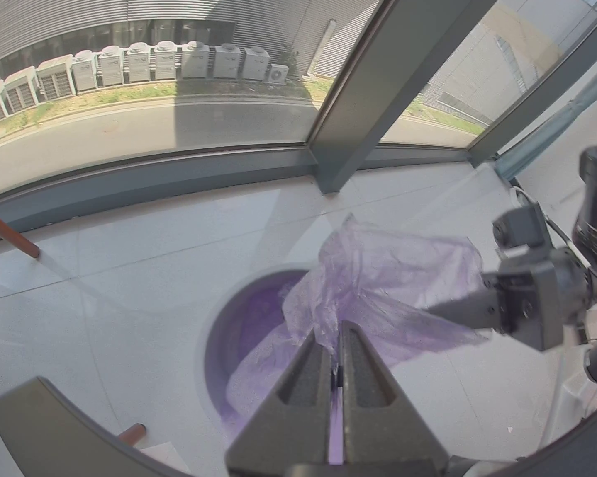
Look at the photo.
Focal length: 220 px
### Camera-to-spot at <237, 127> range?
48.1 cm

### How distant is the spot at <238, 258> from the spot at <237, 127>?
31.0 cm

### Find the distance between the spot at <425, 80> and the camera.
29.3 cm

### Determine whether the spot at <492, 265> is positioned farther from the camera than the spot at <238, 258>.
Yes

